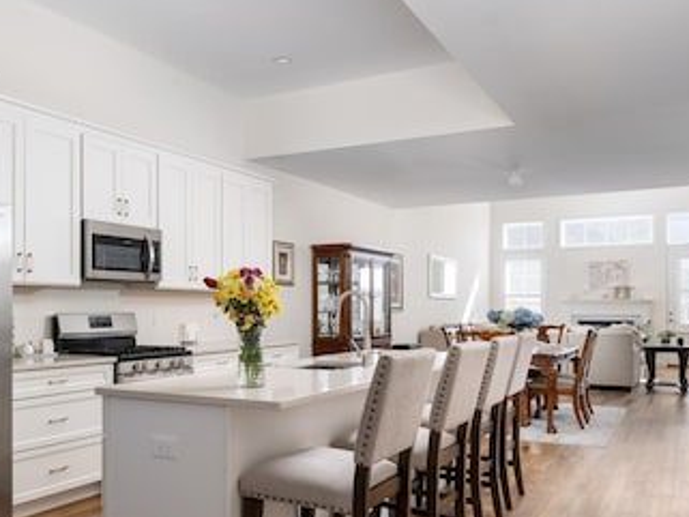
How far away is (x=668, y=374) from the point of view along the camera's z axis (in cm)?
1136

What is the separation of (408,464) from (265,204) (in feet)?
12.7

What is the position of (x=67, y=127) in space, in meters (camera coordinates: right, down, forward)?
(-1.65, -0.77, 4.17)

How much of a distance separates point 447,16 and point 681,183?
5.32m

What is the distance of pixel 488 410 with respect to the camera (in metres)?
3.78

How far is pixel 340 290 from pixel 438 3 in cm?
399

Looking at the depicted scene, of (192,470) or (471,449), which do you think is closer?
(192,470)

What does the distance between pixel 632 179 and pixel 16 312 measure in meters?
6.10

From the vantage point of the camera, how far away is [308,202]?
7.13m

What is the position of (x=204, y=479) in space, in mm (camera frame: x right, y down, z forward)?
(-472, 745, 2306)

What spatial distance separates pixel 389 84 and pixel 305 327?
2.54 metres

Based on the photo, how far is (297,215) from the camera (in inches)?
272

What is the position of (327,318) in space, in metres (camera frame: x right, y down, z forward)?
(-0.18, 0.62, 7.09)

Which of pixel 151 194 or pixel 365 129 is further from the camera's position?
pixel 365 129

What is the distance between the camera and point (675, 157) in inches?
257

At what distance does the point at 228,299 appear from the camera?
2.67 meters

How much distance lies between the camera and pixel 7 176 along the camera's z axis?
379 cm

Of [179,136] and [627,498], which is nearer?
[627,498]

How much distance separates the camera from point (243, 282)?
2.69m

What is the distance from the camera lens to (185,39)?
15.8ft

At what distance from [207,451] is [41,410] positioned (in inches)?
68.7

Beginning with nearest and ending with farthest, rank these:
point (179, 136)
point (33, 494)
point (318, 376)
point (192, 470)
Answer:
point (192, 470), point (318, 376), point (33, 494), point (179, 136)

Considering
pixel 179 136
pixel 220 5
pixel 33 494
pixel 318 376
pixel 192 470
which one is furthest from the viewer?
pixel 179 136
